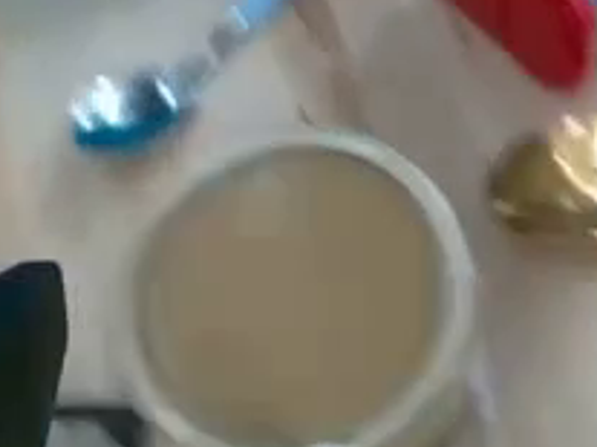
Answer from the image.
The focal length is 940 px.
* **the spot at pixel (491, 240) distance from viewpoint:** 261 mm
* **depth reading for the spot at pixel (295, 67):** 297 mm
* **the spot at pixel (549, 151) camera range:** 240 mm
